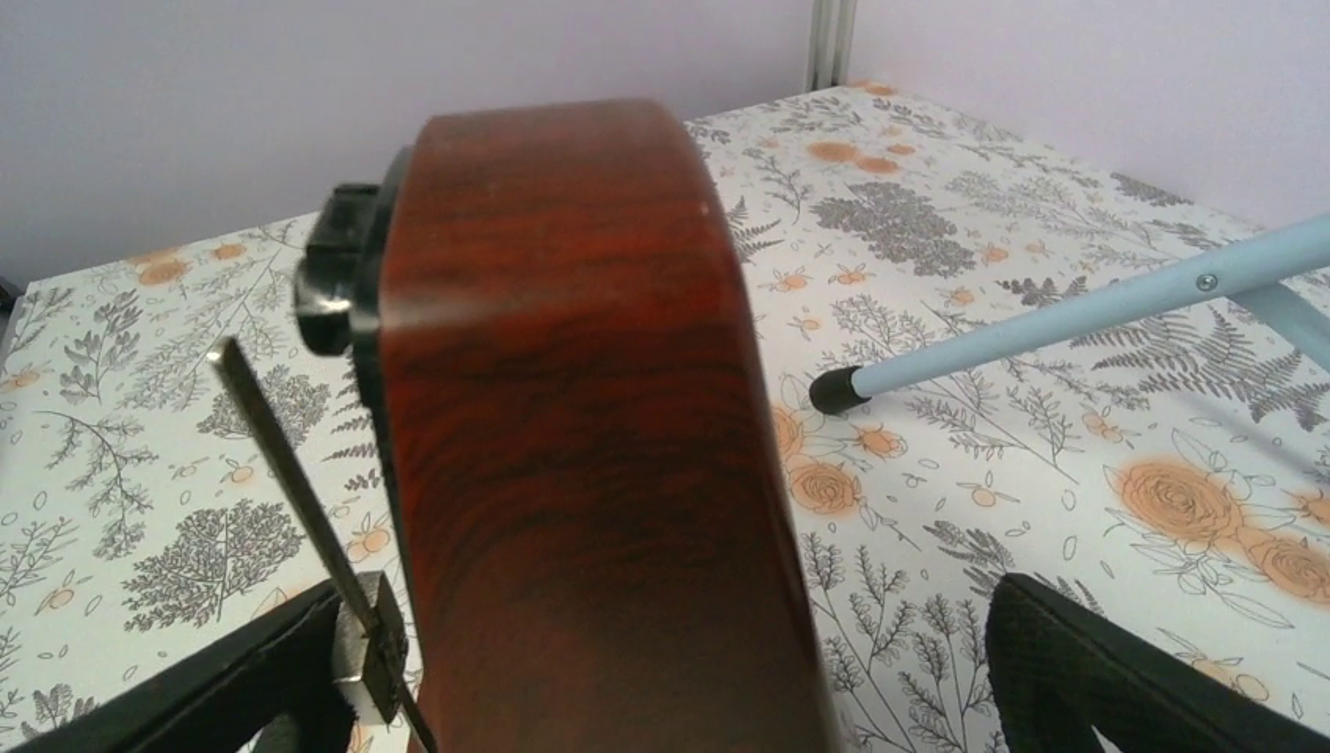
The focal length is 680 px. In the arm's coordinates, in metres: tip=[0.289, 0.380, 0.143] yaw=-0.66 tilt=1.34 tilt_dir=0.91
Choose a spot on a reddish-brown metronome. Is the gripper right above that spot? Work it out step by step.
Reddish-brown metronome: at (566, 408)
Spot straight below the gripper: (681, 622)
Offset right in the image ~ -0.007 m
Offset up in the image ~ -0.018 m, after correcting for the viewing angle (in raw pixels, the point is above the landing spot)
Image right, in the arm's axes = (cos(yaw), sin(yaw)) = (cos(-0.66), sin(-0.66)) = (0.790, -0.613)
Image up, in the arm's axes = (-sin(yaw), cos(yaw)) = (0.613, 0.790)
Move = offset right * image right + offset up * image up = -0.007 * (0.790, -0.613) + (-0.018) * (0.613, 0.790) = (-0.017, -0.010) m
New position = tip + move = (0.289, 0.380) + (-0.017, -0.010) = (0.272, 0.370) m
Distance to move = sqrt((-0.017)**2 + (-0.010)**2) = 0.01972 m
Lined up (within 0.02 m)? 0.01972 < 0.02, so yes
